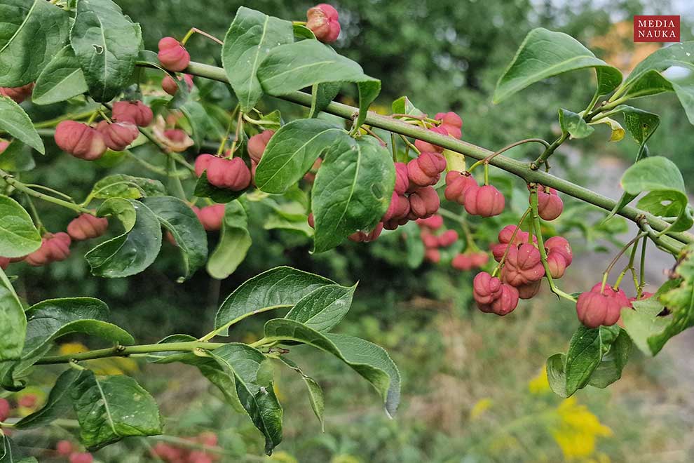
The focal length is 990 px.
[INFO] 3D distance between the green stem seen at column 129, row 351 and the oval green leaf seen at column 552, row 62 (cm): 12.2
[INFO] camera range to the green leaf seen at column 347, row 353 (cm): 22.2
[INFO] sensor-to-cluster of pink fruits seen at column 522, row 262 distance (cm): 26.7
